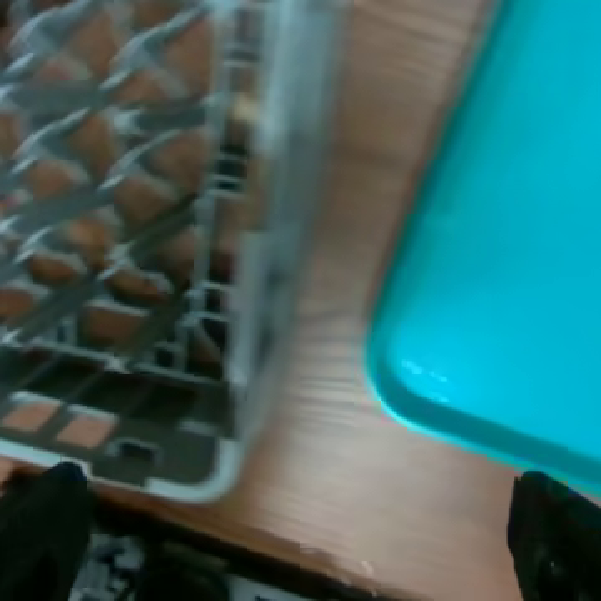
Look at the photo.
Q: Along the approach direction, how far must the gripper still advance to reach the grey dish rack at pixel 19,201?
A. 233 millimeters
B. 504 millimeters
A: A. 233 millimeters
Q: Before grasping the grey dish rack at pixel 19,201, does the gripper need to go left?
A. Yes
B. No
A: A. Yes
